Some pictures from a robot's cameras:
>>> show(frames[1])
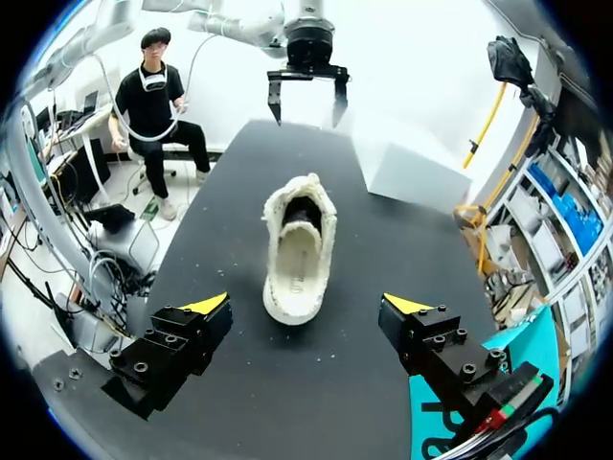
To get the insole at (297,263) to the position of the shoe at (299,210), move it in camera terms 0.3cm right, 7.3cm up and 0.4cm forward.
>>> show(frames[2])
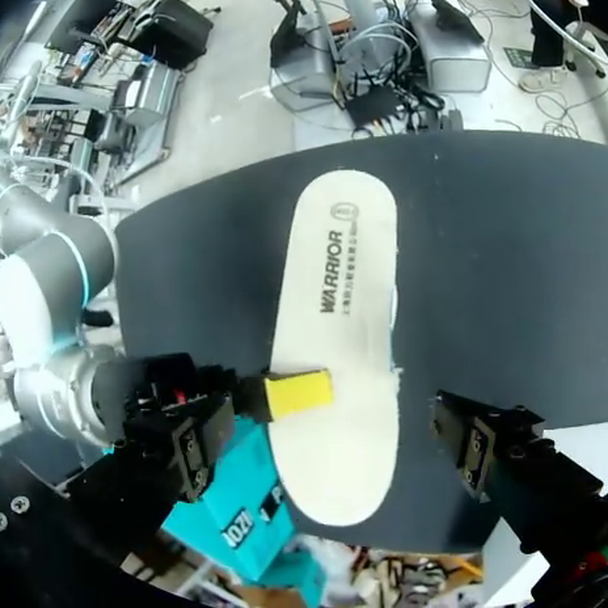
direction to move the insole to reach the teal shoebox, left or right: left
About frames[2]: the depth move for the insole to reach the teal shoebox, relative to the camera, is farther
